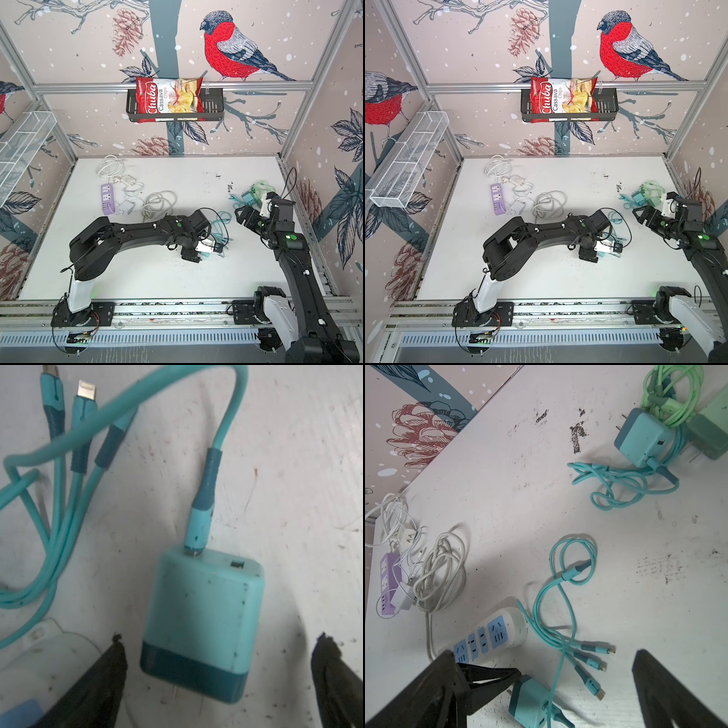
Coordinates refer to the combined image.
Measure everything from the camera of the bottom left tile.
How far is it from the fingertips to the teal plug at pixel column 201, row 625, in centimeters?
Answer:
Distance is 1.7 centimeters.
